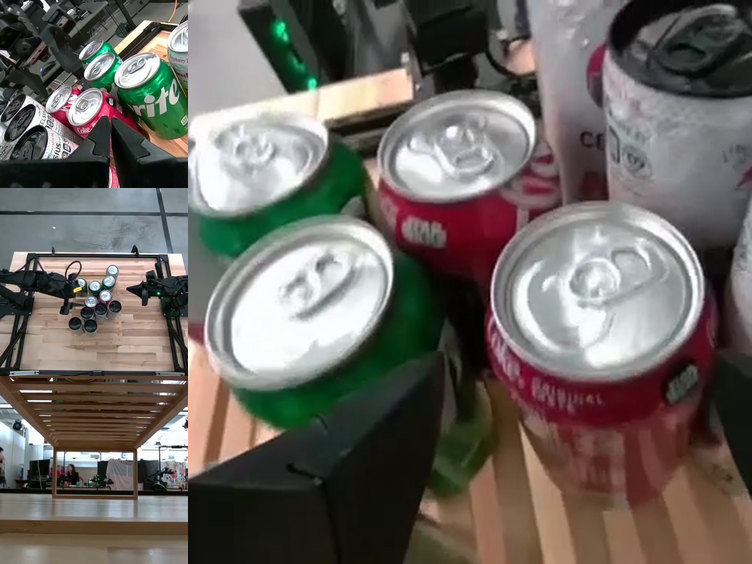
**Relative to my fingertips, how far to the side is the green can at pixel (309, 314)?
a) right: 72 mm
b) left: 72 mm**
b

**The red can at pixel (598, 338): offset from the fingertips, in the hand frame?**
right: 3 mm, then up: 6 mm, then forward: 5 mm

**gripper pushed 72 mm where it points... still short of the green can at pixel (309, 314)?
a) Yes
b) No**
b

